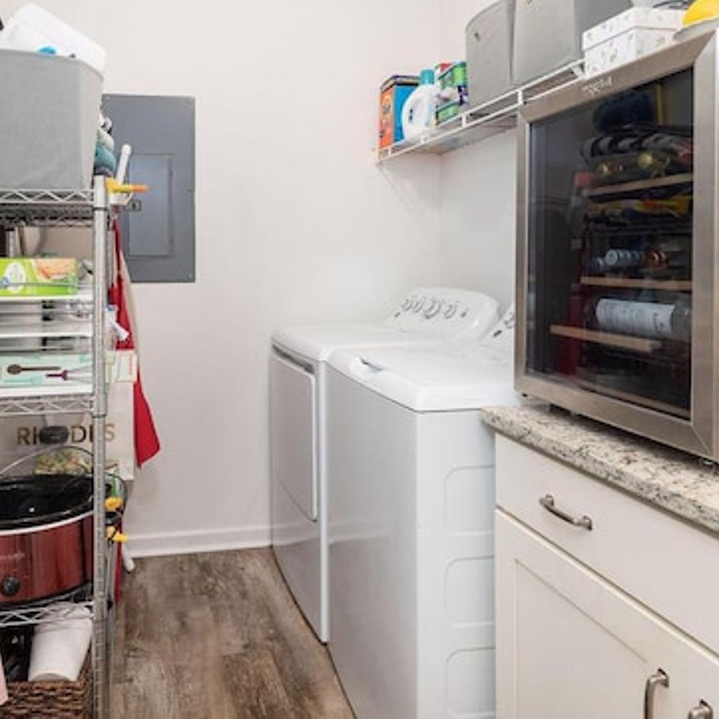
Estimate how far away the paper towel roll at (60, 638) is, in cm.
177.4
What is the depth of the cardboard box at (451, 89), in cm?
255.5
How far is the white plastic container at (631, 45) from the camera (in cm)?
137.4
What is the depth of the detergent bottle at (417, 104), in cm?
285.0
